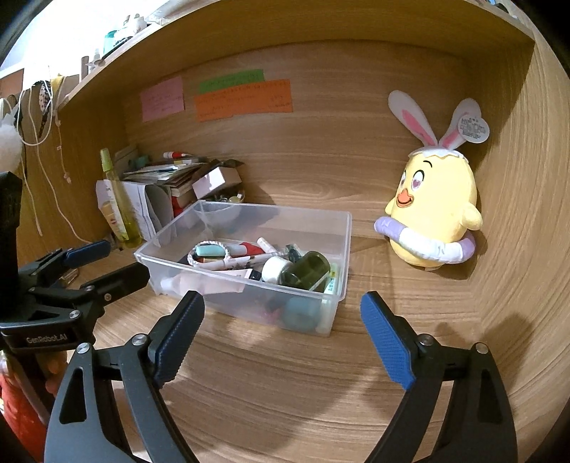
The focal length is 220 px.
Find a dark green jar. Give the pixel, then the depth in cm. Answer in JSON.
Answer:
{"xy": [306, 269], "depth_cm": 26.2}

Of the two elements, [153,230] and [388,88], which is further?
[153,230]

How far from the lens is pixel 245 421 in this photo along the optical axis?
145 mm

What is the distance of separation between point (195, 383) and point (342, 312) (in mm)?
187

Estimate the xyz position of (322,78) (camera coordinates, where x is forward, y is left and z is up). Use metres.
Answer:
(0.299, -0.072, 0.271)

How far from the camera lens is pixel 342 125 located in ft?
1.105

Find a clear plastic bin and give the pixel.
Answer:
(245, 303)

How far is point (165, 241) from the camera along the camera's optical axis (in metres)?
0.291

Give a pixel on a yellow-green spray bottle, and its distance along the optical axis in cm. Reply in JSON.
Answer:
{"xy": [119, 202], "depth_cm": 35.1}

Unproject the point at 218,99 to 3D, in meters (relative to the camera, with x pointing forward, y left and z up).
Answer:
(0.366, 0.125, 0.276)

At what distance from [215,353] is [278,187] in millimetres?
329

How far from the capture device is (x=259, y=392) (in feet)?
0.564

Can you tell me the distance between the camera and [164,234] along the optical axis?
0.290 metres

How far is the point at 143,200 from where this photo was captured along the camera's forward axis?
1.112 ft

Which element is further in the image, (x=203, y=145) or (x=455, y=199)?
(x=203, y=145)

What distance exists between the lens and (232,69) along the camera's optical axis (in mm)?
324

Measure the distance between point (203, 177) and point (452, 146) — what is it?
0.424m

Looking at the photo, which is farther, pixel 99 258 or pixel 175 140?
pixel 175 140

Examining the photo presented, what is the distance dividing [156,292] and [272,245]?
8.00 inches

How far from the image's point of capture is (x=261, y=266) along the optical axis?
1.069 feet
